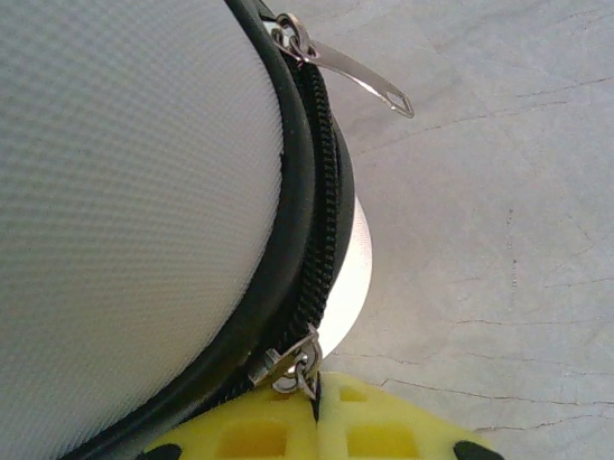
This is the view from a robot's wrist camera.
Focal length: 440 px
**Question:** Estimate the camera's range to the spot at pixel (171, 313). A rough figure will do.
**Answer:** Somewhere near 6 cm.

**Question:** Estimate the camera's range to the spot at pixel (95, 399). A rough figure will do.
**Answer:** Somewhere near 6 cm.

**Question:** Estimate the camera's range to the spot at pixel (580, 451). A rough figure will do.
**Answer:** Somewhere near 14 cm.

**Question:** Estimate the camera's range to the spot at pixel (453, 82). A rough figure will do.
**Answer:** Somewhere near 20 cm.

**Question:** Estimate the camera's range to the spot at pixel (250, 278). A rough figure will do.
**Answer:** Somewhere near 7 cm.

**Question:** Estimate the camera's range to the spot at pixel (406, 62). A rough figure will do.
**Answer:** Somewhere near 22 cm.

